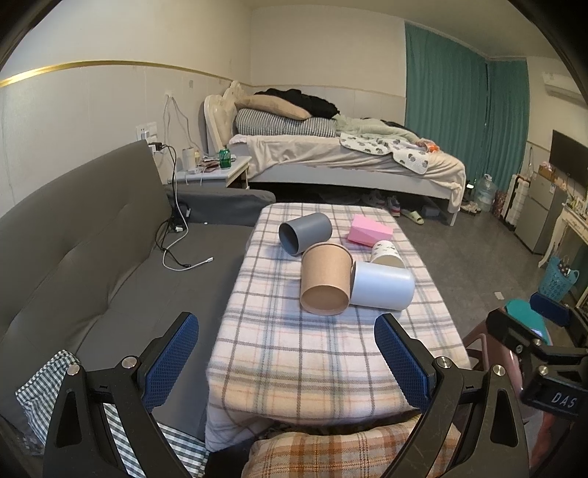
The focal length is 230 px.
sensor-to-spot at x=440, y=236 distance	152.0cm
viewer distance to the plaid-covered table at pixel x=294, y=353	29.2cm
the bed at pixel x=349, y=158 camera range	151.3cm
depth excess of the grey sofa at pixel x=92, y=257 over the pale blue cup at pixel x=382, y=285	22.4cm
direct distance the pink block at pixel x=369, y=230–the plaid-covered table at pixel x=294, y=353	31.4cm
